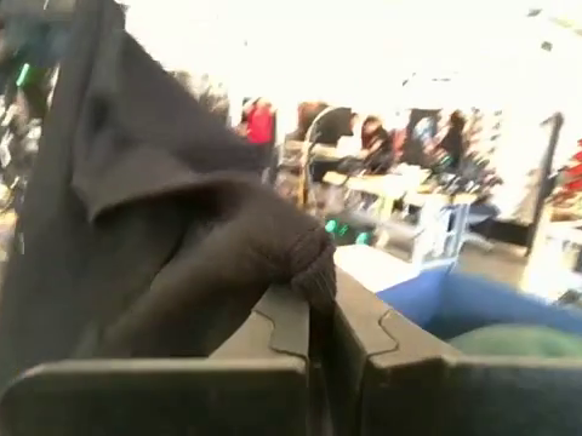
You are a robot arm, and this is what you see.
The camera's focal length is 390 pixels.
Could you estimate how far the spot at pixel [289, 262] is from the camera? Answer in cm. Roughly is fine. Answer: 9 cm.
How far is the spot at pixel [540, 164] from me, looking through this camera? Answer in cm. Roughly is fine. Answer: 405 cm.
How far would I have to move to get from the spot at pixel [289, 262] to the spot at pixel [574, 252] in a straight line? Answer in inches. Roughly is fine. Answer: 122 in.
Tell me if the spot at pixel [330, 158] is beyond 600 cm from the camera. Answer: Nope.
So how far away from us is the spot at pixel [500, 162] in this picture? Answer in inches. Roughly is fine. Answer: 162 in.
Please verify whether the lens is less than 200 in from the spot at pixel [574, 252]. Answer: Yep.
